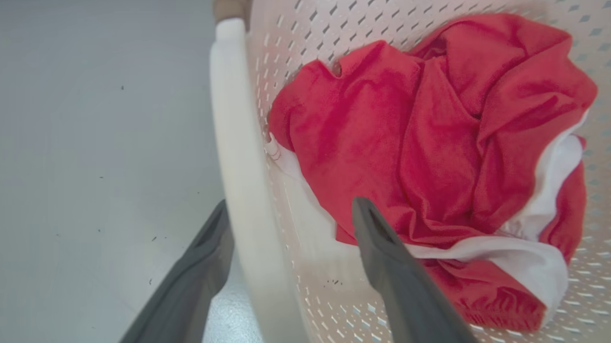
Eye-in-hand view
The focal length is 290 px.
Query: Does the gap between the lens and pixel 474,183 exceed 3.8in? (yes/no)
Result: yes
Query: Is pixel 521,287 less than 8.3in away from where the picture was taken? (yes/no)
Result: yes
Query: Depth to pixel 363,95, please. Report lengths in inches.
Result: approx. 8.5in
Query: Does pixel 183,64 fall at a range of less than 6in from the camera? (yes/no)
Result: no
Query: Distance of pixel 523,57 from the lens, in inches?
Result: approx. 7.6in
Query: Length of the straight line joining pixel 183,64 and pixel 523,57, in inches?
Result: approx. 9.8in
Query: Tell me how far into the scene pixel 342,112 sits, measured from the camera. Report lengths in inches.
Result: approx. 8.5in
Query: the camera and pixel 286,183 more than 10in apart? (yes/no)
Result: no
